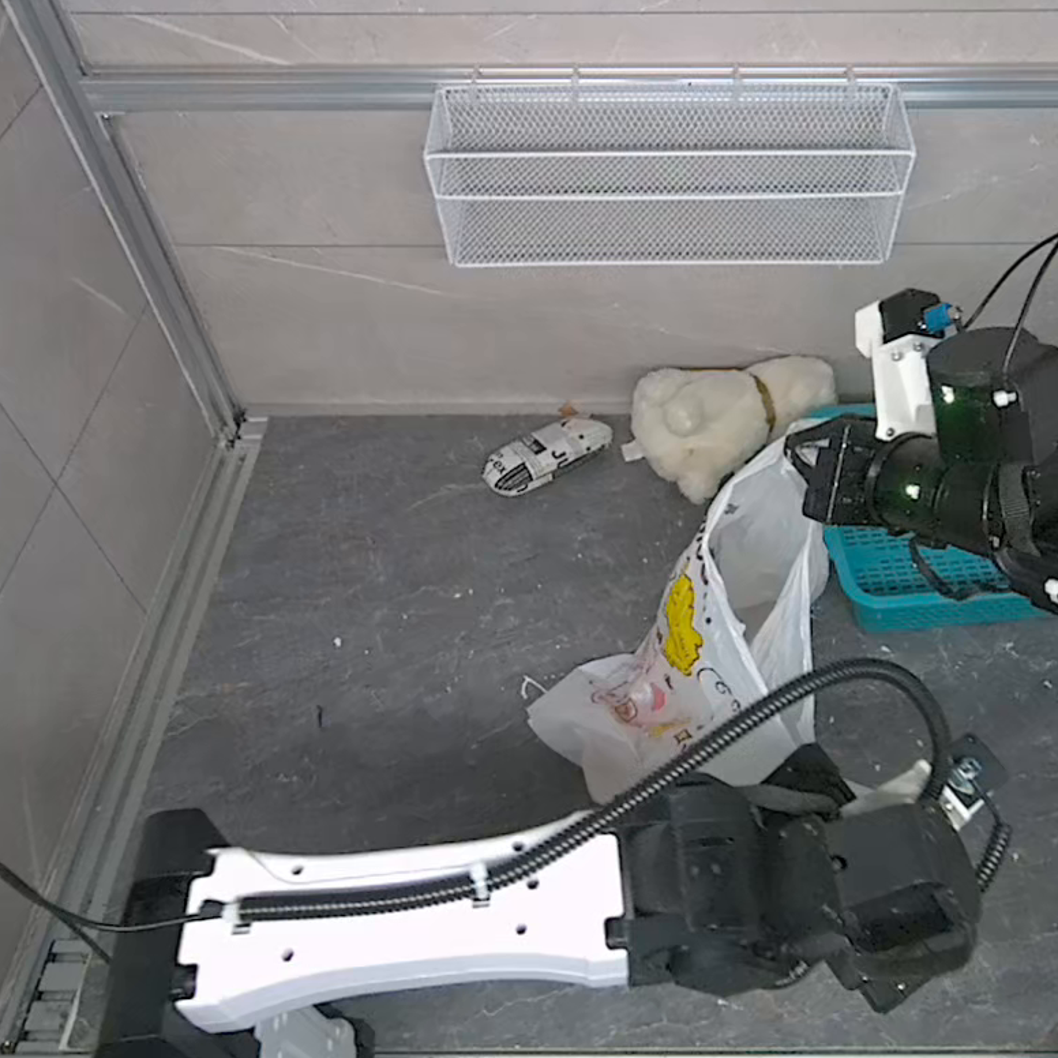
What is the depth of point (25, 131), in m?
0.883
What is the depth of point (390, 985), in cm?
41.6
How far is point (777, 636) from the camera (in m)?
0.793
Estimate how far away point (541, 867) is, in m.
0.415
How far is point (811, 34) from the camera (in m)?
0.912
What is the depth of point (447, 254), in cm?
95.1
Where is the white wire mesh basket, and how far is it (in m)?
(821, 184), 0.903 m
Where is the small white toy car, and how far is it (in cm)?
(531, 461), 113.7 cm
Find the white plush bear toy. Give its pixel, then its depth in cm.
(694, 427), 106.4 cm
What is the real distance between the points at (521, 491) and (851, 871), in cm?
75.0
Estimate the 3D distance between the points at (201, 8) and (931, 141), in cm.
69.4
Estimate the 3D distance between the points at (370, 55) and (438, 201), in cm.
16.3
